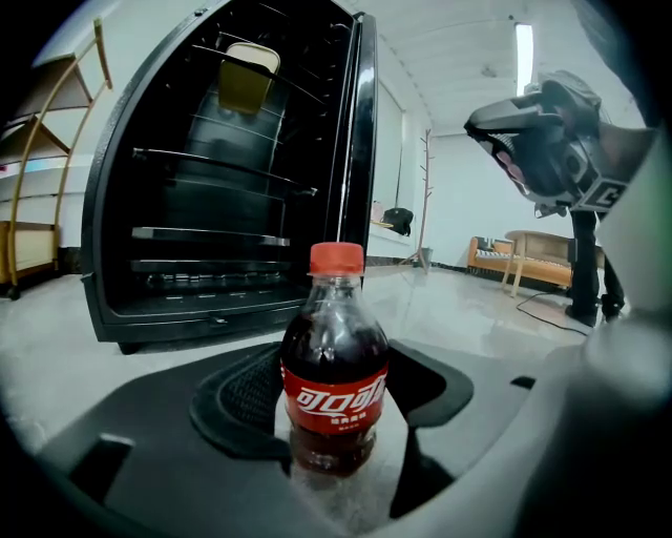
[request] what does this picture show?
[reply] a gripper's view of a soda bottle in front of an open black fridge in a white room.
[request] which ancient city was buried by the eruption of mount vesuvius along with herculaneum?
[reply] pompeii
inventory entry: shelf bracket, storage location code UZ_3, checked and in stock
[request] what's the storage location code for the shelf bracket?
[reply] UZ_3
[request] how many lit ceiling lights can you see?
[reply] just one
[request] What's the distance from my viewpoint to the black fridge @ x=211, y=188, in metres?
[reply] 0.277 meters.
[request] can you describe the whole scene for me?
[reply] a bottle of dark soda with a red cap and red label sits between the gripper's dark jaws in the foreground. behind it is an open black fridge with mostly empty shelves, in a bright room with white walls and a shiny pale floor. on the right there's a robotic-looking device, a person's dark-clothed legs and some wooden furniture further back.
